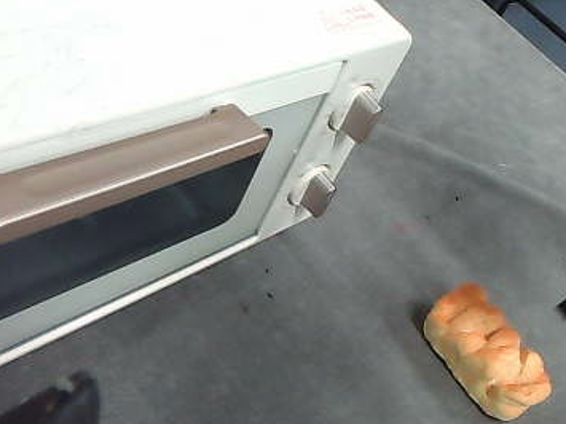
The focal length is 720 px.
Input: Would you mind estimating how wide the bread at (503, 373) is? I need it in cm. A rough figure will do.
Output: roughly 6 cm
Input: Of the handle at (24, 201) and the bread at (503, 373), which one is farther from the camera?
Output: I'd go with the bread.
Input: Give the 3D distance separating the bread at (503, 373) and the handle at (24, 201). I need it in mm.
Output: Roughly 360 mm.
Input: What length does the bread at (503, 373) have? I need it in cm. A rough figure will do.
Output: It's about 10 cm long.
